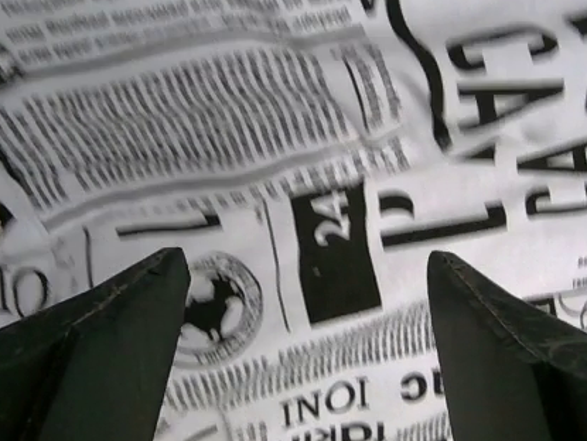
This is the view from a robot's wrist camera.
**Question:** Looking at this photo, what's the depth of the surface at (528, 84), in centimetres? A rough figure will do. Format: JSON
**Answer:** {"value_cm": 22}

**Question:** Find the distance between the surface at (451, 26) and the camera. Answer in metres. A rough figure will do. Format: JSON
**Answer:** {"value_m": 0.21}

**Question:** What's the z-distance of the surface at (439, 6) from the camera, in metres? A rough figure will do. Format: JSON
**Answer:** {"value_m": 0.20}

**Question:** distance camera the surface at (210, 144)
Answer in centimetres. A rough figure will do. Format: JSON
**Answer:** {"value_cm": 21}

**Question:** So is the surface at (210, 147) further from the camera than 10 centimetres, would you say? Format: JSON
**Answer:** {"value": true}

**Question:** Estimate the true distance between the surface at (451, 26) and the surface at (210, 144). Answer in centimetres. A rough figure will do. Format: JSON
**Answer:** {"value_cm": 10}

